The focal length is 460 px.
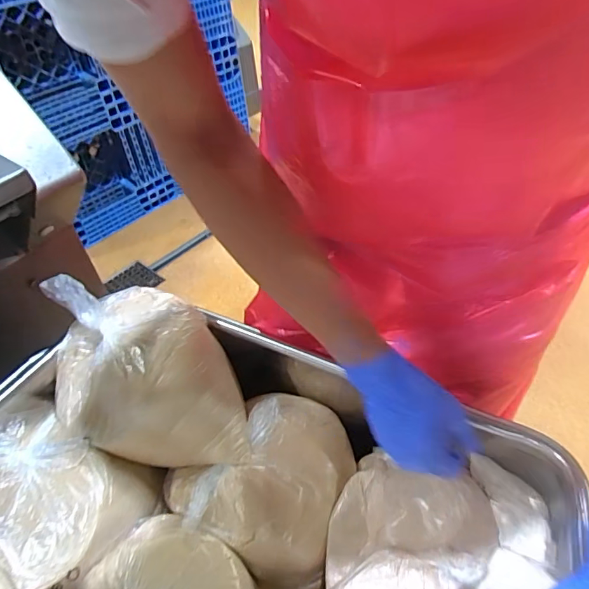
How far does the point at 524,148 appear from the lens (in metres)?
0.315

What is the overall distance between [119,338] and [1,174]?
0.244 metres

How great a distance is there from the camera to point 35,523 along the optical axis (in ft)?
1.792

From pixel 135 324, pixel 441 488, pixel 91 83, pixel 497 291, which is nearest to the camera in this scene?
pixel 497 291

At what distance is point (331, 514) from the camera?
1.869ft

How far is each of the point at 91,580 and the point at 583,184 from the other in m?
0.644

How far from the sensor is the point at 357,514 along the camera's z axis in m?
0.567

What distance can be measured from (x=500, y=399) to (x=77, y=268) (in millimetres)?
841

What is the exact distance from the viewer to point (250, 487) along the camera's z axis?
56.4 centimetres

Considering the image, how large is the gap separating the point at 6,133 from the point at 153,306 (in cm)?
35.2

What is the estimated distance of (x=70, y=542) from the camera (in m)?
0.536

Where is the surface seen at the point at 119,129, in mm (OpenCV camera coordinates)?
(-766, -722, 2000)

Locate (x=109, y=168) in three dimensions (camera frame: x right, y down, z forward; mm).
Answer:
(-901, -616, 2233)

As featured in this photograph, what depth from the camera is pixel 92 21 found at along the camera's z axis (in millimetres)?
259

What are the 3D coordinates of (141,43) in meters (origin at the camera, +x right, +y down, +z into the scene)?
(-0.089, -0.146, 0.266)

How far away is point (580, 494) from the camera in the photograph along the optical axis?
43.9cm

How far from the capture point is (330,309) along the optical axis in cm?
40.3

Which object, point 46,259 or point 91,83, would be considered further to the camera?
point 91,83

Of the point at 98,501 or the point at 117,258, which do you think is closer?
the point at 98,501

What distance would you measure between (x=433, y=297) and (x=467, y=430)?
0.448 feet

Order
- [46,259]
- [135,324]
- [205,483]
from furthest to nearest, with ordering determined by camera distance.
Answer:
1. [46,259]
2. [135,324]
3. [205,483]

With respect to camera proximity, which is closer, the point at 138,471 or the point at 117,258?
the point at 138,471

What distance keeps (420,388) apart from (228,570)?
30.7 centimetres
